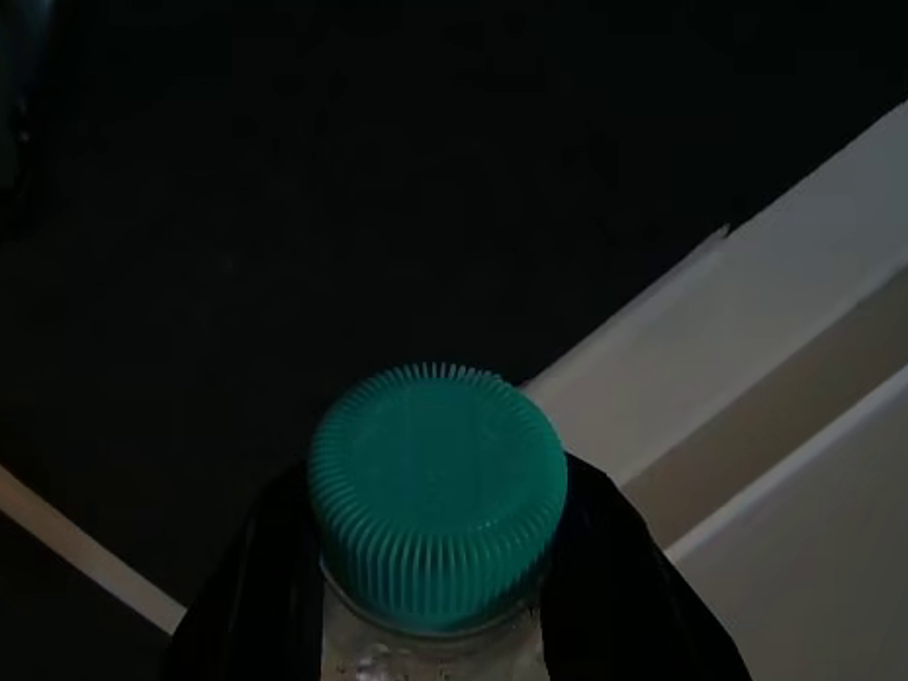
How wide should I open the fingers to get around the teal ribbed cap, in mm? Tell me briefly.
I'd estimate 26 mm.
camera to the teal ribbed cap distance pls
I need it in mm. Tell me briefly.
It's about 83 mm away.
